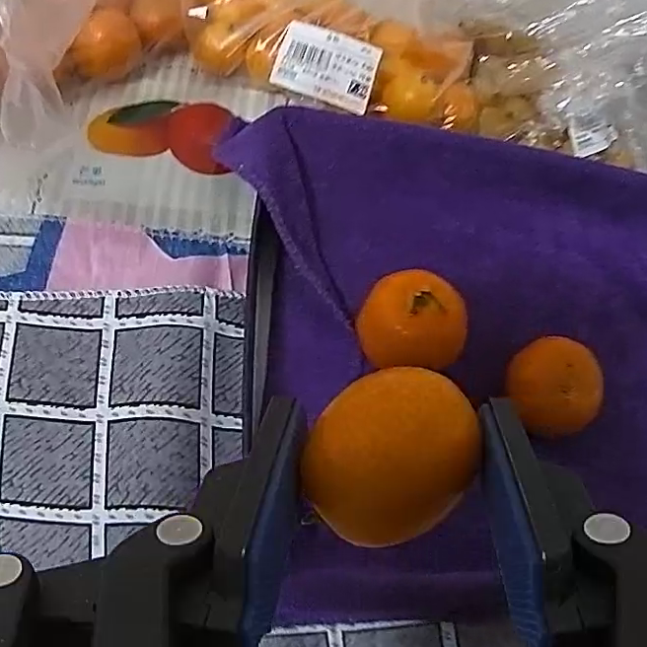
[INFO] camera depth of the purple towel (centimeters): 31.7
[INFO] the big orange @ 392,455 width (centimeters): 3.5
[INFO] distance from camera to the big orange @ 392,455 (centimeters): 10.1
